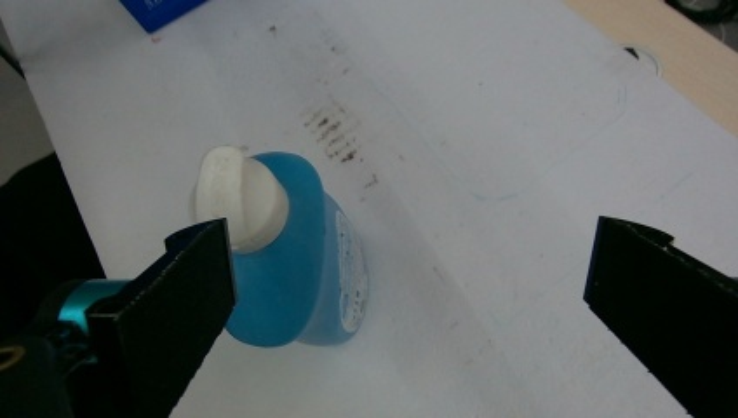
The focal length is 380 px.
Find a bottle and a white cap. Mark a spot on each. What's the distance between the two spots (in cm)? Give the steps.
Bottle: pixel (296, 246), depth ≈ 14.9 cm
White cap: pixel (239, 194), depth ≈ 12.4 cm
Difference across the image ≈ 2.4 cm
Depth difference = 14.9 − 12.4 = 2.5 cm
Distance = √(difference across the image² + depth difference²) = √(2.4² + 2.5²) = 3.5 cm
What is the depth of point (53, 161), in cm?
47.4
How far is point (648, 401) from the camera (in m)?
0.26
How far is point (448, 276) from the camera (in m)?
0.30
